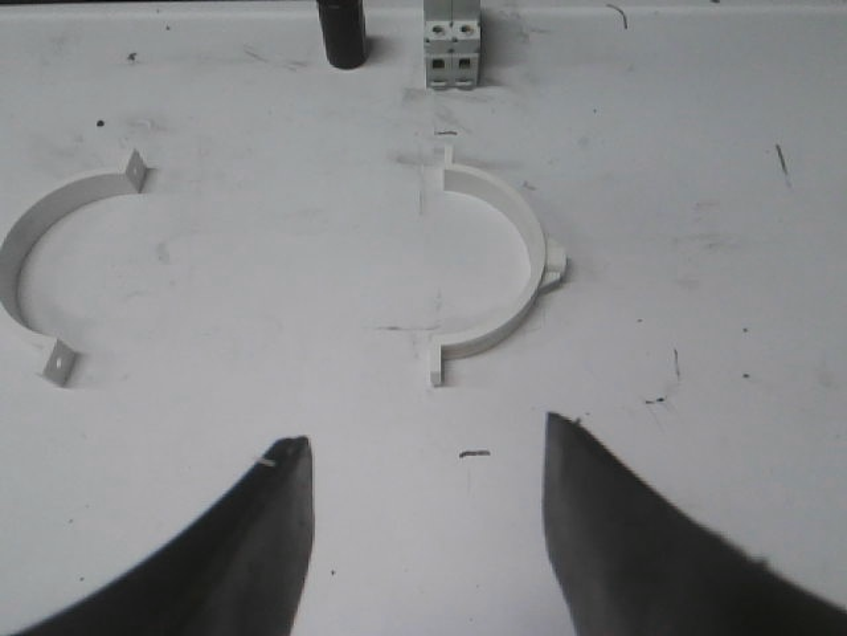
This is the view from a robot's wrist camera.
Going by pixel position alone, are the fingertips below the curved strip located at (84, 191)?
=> yes
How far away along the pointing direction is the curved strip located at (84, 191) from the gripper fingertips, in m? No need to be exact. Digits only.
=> 0.30
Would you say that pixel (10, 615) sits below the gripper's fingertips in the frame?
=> yes
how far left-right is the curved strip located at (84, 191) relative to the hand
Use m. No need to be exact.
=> 0.21 left
